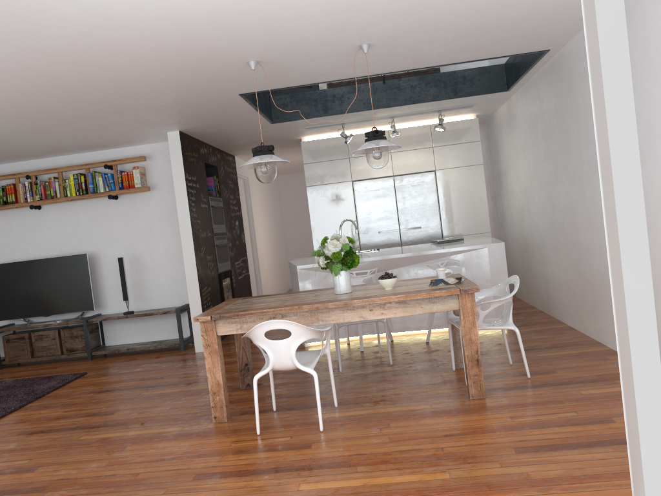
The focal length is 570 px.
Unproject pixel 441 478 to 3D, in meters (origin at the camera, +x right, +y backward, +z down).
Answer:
(0.52, -2.67, 1.07)

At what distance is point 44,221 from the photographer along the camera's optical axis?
7.16 m

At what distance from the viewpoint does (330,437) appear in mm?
3360

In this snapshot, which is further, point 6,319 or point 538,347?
point 6,319

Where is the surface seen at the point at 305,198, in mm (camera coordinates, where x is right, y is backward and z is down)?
(-556, -12472, -1076)

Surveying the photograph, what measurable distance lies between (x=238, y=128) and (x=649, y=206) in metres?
4.52

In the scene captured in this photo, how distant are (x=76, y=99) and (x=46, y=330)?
350cm

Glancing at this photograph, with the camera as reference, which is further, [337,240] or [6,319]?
[6,319]

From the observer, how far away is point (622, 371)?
1.88 m

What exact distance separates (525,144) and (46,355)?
615cm

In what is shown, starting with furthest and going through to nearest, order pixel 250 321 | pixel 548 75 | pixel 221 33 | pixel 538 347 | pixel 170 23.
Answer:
pixel 548 75 > pixel 538 347 > pixel 250 321 > pixel 221 33 > pixel 170 23

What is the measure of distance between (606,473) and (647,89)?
2308 millimetres

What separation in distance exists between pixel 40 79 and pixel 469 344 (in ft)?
11.4

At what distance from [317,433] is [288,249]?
920cm

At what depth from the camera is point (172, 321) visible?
7.08m

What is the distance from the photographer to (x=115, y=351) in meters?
6.80

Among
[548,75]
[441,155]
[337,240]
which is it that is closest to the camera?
[337,240]

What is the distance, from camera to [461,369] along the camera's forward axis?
4494 mm

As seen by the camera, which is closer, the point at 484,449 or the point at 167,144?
the point at 484,449

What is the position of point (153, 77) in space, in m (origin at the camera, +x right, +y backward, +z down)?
(-1.34, -4.33, -1.29)

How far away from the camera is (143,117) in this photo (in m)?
5.59

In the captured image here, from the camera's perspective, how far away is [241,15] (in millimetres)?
3329

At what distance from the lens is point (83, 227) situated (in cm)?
713
